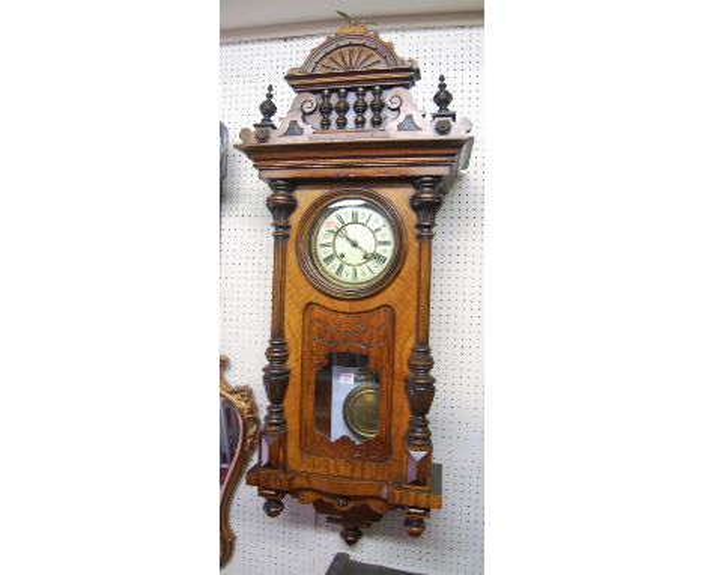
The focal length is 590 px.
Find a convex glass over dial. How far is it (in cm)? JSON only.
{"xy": [354, 243], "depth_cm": 127.5}
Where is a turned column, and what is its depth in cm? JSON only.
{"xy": [421, 355], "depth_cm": 121.6}
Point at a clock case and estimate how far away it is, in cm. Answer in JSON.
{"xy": [384, 318], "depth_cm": 124.5}
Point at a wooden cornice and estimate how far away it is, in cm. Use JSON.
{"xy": [358, 157], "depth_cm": 122.7}
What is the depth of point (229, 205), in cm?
166.1
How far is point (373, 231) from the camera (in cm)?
126.1
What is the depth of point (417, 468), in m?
1.216
